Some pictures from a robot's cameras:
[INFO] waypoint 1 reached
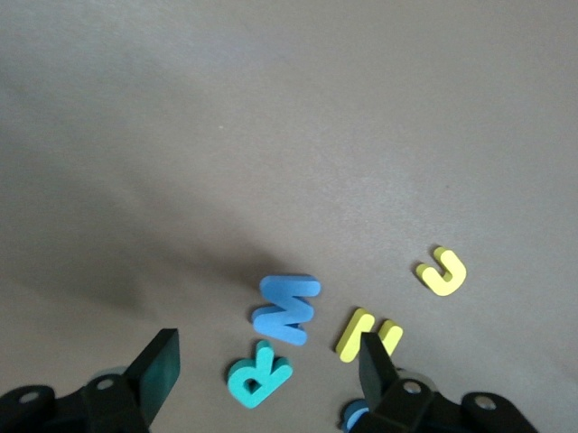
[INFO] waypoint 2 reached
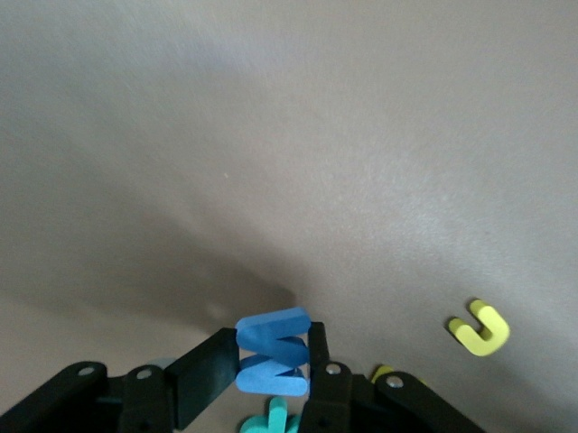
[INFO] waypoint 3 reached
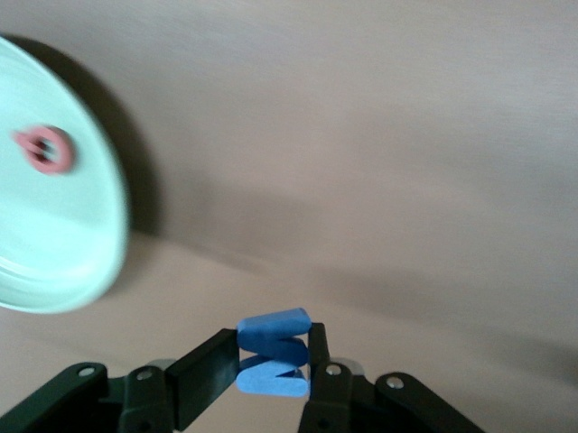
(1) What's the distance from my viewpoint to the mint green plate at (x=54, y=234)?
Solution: 26.4 centimeters
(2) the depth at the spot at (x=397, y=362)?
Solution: 26.4 centimeters
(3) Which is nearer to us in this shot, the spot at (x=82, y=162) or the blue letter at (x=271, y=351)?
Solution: the blue letter at (x=271, y=351)
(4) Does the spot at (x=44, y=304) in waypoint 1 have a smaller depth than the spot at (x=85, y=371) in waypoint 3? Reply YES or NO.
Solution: NO
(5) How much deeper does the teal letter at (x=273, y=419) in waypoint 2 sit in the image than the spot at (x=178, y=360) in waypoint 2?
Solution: 5.6 centimeters
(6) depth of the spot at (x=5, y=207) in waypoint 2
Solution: 15.2 centimeters
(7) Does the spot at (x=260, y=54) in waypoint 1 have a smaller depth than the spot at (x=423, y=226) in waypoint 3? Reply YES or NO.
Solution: YES
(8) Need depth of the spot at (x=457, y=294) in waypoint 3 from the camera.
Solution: 23.5 centimeters
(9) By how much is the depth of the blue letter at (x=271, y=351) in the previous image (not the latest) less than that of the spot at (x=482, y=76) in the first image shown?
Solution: 4.7 centimeters
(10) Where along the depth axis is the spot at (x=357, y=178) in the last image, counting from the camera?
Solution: 21.6 centimeters
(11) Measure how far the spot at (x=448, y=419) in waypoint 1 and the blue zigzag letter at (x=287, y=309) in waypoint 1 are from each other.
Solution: 10.1 centimeters
